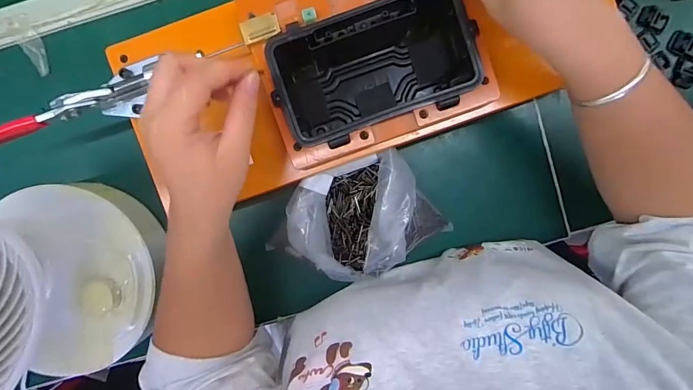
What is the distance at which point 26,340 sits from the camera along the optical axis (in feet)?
1.083

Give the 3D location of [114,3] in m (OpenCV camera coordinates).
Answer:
(-0.262, -0.217, 0.426)

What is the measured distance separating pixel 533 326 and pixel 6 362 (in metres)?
0.434

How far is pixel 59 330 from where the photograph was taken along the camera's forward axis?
0.404 m

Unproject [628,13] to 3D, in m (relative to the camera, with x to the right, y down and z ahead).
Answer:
(0.312, -0.201, 0.417)

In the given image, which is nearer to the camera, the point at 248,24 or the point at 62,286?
the point at 248,24

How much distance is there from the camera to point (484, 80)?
0.330 metres

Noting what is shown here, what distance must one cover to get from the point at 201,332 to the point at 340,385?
143mm

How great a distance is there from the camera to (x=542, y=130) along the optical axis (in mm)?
435

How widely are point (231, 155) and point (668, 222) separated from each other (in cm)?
36.0

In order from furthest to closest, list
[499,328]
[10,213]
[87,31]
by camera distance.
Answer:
1. [87,31]
2. [10,213]
3. [499,328]

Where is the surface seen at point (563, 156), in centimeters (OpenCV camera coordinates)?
(24.8, -4.4, 43.0)

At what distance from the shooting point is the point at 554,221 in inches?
17.60

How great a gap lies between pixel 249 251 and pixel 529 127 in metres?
0.368

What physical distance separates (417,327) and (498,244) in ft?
0.462

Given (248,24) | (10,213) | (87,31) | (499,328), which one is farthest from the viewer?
(87,31)

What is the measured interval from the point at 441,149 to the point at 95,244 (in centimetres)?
39.6

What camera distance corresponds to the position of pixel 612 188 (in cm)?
35.7

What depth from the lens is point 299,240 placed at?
1.289 feet

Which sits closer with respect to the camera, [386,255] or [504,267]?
[504,267]

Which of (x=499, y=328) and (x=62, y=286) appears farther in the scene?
(x=62, y=286)

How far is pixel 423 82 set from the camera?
39.8cm

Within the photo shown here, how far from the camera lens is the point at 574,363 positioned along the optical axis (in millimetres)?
257
